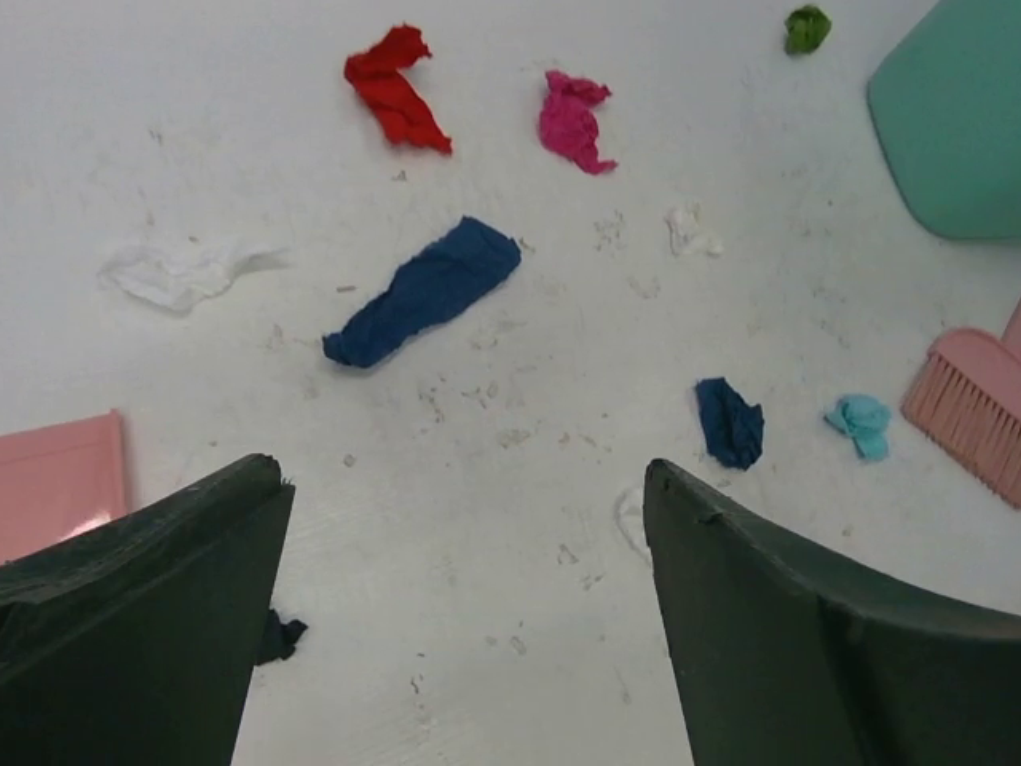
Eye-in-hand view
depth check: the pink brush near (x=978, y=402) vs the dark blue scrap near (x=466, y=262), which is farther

The pink brush

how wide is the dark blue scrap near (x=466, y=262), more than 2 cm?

Yes

